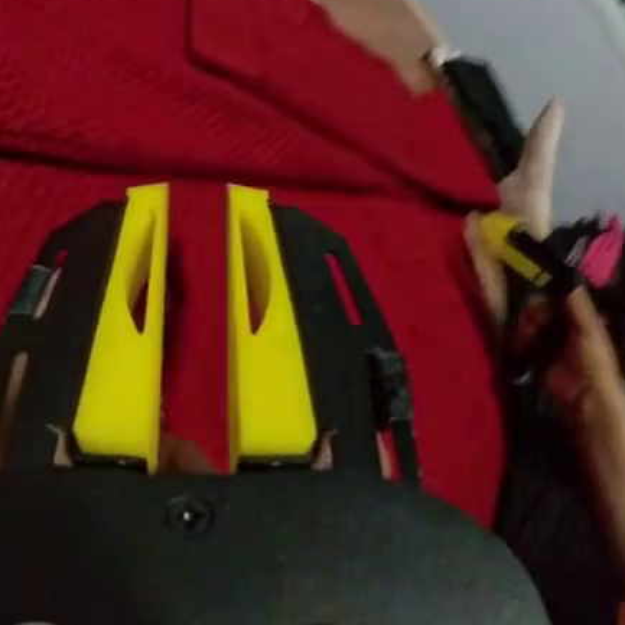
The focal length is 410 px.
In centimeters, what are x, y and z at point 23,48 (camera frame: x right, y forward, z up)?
(-15.5, 14.9, 14.1)

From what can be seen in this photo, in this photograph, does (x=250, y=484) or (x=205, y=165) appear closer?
(x=250, y=484)

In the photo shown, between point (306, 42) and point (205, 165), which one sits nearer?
point (205, 165)

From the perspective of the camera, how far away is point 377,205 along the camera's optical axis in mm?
414

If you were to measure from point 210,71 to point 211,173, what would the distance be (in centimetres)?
9.4

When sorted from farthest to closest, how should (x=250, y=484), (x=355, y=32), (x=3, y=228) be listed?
1. (x=355, y=32)
2. (x=3, y=228)
3. (x=250, y=484)

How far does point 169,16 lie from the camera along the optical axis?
0.249 meters

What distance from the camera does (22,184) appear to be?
0.529ft

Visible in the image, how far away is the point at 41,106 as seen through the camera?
6.22 inches

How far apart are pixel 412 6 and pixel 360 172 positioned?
1040mm

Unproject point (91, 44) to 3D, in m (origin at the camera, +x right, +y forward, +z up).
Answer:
(-0.136, 0.192, 0.169)

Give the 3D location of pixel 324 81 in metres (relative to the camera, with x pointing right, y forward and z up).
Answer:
(0.023, 0.380, 0.234)

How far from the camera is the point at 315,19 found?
1.420 feet

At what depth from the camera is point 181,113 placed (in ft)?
0.795

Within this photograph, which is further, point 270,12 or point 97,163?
point 270,12

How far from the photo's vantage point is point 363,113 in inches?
16.37

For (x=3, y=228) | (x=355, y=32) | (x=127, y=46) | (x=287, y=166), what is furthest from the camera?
(x=355, y=32)

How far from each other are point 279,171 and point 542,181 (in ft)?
2.084

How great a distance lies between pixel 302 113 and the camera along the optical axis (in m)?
0.333

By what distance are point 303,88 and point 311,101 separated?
0.015m

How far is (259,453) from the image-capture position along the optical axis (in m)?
0.071

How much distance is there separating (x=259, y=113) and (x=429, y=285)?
0.832 ft

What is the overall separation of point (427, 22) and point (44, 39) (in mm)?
1330
